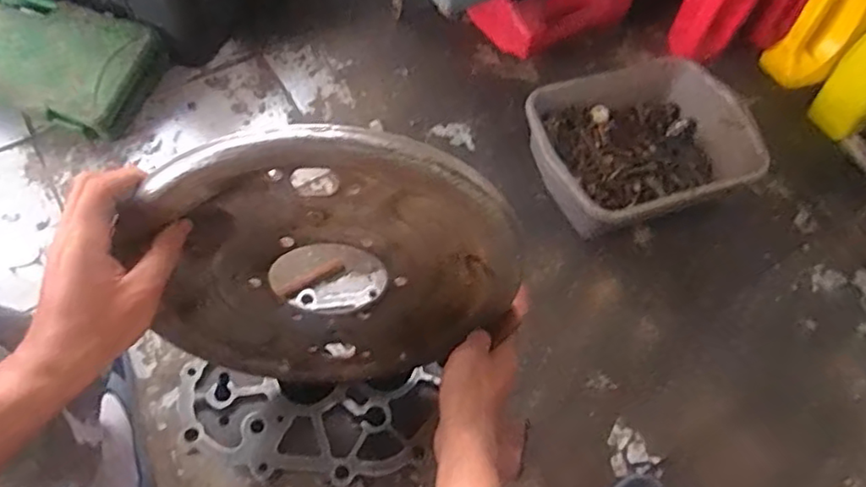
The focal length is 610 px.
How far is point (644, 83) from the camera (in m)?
0.950
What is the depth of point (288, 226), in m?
0.475
